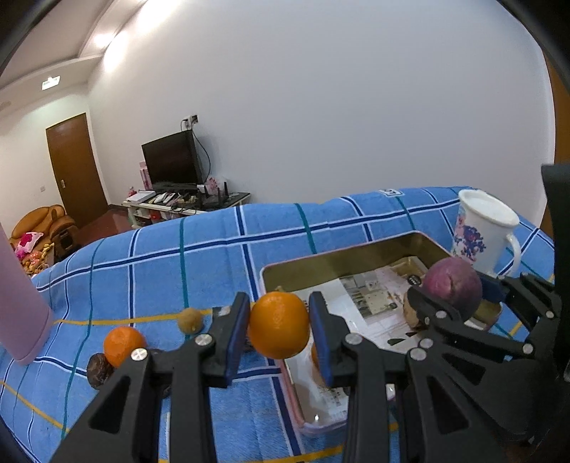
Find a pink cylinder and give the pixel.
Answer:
(21, 303)

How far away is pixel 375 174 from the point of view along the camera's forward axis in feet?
3.529

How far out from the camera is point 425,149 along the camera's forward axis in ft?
2.814

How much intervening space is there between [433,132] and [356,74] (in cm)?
49.4

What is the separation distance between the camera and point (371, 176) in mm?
1092

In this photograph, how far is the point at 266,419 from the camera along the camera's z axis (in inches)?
4.82

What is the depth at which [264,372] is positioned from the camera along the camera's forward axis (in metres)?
0.159

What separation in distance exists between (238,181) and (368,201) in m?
1.393

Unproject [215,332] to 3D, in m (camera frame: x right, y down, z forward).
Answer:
(-0.026, 0.037, 0.083)

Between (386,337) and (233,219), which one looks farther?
(233,219)

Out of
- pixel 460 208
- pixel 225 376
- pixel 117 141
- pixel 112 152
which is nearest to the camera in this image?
pixel 225 376

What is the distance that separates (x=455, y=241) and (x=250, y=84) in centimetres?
140.2

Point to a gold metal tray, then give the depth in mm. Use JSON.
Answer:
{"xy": [342, 256], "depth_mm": 221}

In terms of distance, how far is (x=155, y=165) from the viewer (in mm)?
1703

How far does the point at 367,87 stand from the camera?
2.748 feet

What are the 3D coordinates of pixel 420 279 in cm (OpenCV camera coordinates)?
(16.9, 4.3, 21.8)

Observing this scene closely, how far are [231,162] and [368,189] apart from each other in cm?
97.1

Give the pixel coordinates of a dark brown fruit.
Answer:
(98, 370)

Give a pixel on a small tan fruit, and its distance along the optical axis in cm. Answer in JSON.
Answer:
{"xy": [191, 320], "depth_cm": 19.0}

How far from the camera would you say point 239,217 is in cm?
27.0

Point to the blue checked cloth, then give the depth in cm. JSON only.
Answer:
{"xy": [178, 256], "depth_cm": 24.6}

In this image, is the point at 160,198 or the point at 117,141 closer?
the point at 160,198
